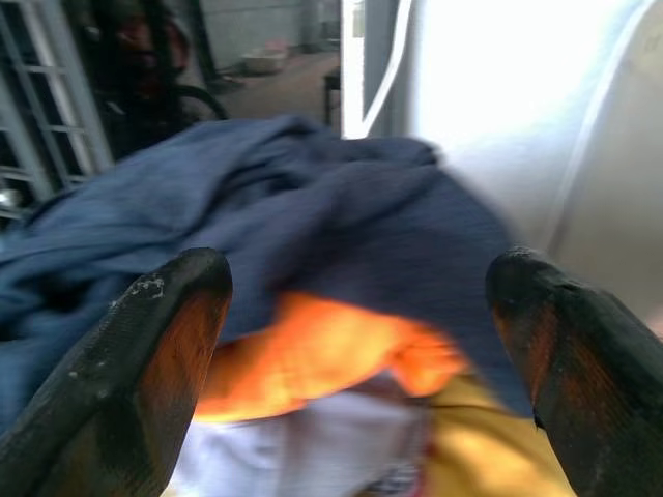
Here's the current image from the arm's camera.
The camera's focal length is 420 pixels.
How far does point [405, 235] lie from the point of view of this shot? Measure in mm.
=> Roughly 168 mm.
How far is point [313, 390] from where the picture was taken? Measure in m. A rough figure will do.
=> Roughly 0.16 m.
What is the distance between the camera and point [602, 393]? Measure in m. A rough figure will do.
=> Roughly 0.06 m.
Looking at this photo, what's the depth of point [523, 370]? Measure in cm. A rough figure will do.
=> Roughly 9 cm.
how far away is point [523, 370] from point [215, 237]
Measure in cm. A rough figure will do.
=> Roughly 11 cm.
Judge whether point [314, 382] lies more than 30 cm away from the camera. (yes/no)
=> No.
